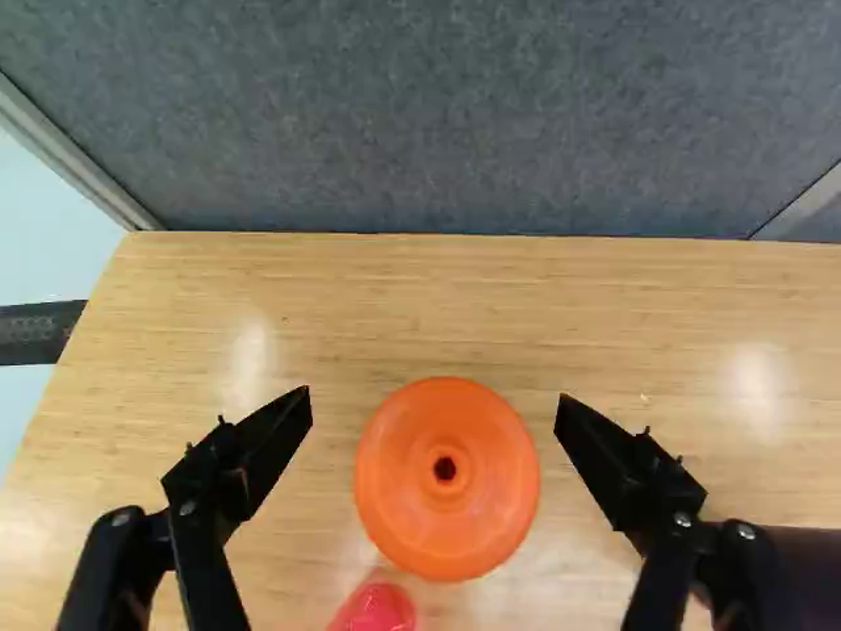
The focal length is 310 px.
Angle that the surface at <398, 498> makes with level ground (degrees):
13
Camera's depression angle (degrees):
64
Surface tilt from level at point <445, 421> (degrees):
13
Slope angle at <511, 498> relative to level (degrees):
21
